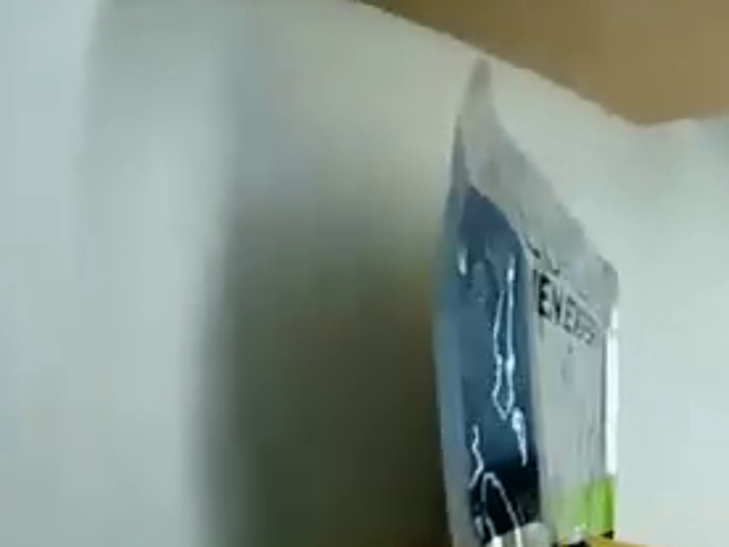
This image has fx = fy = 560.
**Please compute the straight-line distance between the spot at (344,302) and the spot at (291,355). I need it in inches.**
Somewhere around 0.6 in.

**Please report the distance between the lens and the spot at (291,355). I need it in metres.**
0.100 m.

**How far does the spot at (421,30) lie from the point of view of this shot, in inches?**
The camera is 5.1 in from the spot at (421,30).

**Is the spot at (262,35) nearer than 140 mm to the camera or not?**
Yes

